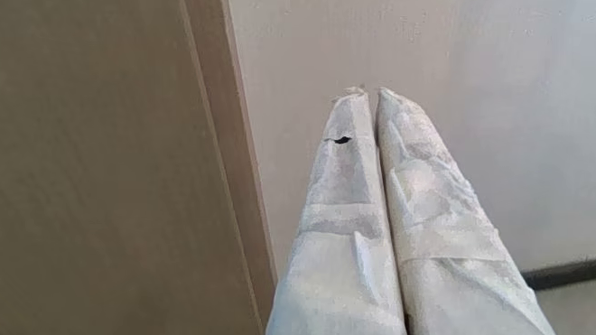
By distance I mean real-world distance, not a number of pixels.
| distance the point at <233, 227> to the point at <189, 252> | 3.2 centimeters. |
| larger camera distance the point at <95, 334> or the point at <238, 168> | The point at <95, 334>. |
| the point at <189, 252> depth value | 36.7 centimeters. |
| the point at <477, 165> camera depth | 61.6 centimeters. |
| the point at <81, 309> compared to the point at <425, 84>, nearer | The point at <81, 309>. |
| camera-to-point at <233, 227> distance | 36.1 centimeters. |
